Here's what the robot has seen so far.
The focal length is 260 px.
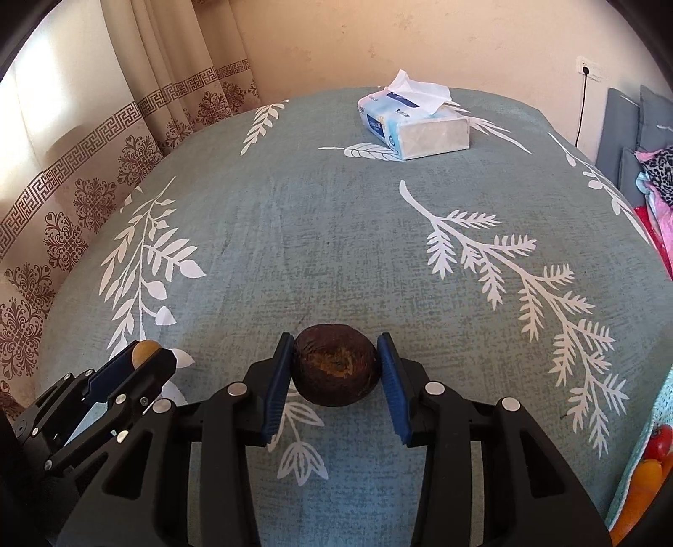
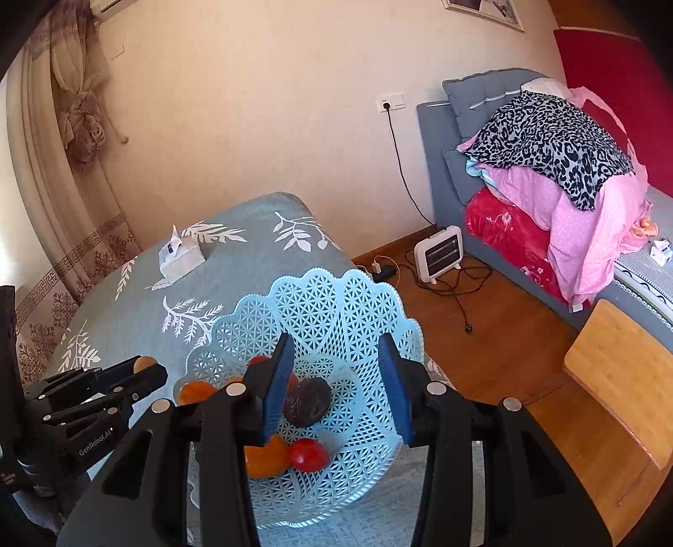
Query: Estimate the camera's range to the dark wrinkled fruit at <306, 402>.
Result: Roughly 162 millimetres
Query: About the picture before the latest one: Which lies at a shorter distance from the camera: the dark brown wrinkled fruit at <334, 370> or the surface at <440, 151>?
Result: The dark brown wrinkled fruit at <334, 370>
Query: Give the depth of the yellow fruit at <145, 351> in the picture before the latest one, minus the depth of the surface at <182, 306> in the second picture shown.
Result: -257 millimetres
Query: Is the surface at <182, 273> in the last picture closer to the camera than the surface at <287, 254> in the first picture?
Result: No
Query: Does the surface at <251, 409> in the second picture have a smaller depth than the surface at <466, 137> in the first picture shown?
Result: Yes
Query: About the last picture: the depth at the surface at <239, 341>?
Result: Roughly 248 millimetres
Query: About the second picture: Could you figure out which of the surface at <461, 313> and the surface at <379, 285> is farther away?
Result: The surface at <461, 313>
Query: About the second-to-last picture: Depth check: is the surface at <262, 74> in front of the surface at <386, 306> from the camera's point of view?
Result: No
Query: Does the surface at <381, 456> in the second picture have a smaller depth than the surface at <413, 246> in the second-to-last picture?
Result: Yes
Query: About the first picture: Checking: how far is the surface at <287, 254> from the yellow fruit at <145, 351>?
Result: Roughly 127 millimetres
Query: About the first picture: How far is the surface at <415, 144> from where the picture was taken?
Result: Roughly 235 millimetres
